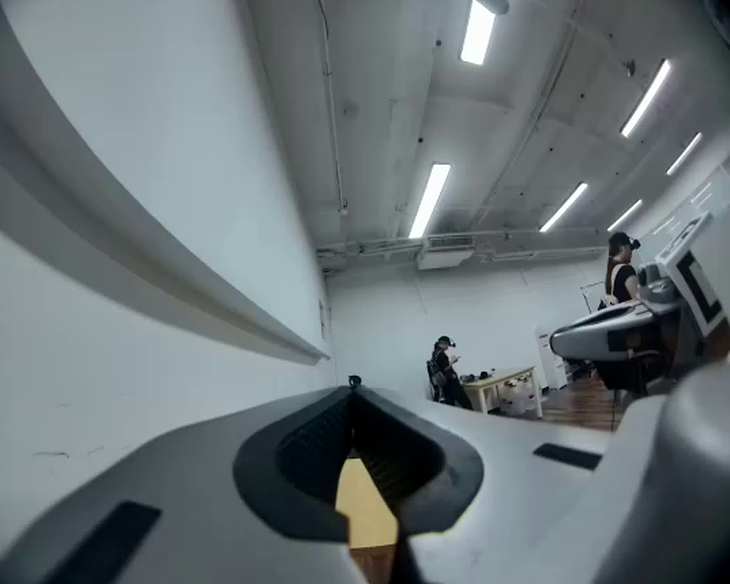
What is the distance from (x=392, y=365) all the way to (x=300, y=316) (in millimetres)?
2292

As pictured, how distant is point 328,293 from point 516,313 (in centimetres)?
394.5

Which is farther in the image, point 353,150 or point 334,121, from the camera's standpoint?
point 353,150

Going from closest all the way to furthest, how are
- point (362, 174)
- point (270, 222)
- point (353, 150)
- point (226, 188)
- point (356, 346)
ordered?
point (226, 188) → point (270, 222) → point (353, 150) → point (362, 174) → point (356, 346)

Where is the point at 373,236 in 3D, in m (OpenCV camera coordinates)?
(0.157, -0.951, 3.414)

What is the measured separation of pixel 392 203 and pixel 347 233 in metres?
0.87

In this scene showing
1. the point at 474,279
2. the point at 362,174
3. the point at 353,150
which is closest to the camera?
the point at 353,150

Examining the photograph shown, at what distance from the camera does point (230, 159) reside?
65.9 centimetres

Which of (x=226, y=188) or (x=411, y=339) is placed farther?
(x=411, y=339)

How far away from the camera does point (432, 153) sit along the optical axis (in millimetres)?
2224

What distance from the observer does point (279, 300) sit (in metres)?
1.17

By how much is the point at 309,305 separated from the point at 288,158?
1.56 meters

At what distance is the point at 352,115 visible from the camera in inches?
64.05

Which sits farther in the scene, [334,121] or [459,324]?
[459,324]

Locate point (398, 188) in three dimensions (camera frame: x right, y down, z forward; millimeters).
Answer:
(467, -1399, 2590)

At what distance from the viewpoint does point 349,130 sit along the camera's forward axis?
176.3cm

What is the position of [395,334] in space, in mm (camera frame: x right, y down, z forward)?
(553, 758, 3636)

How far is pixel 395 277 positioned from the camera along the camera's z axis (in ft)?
13.46

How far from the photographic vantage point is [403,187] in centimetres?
258.5

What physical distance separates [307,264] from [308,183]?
948 mm

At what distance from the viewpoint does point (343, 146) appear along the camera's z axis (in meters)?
1.92

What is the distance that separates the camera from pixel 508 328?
3724mm

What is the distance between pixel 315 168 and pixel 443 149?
62.91 inches
